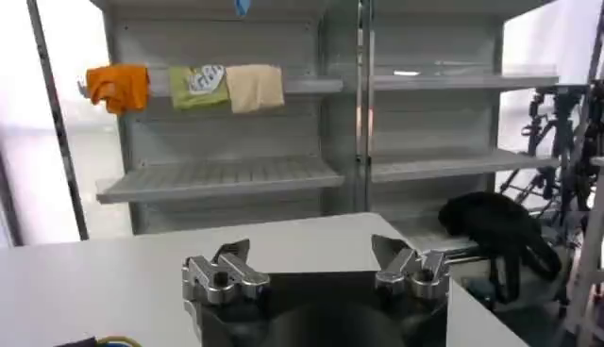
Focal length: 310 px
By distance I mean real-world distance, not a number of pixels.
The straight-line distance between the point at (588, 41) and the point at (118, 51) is 9.0 feet.
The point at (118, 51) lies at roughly 4.4 feet from the camera.
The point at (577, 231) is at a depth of 5.3 feet.
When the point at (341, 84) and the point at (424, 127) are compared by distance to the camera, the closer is the point at (341, 84).
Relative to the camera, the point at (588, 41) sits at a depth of 6.6 feet.
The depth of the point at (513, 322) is 4.7 feet.
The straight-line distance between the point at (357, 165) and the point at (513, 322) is 3.6 feet.
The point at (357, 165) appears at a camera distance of 3.7 feet.
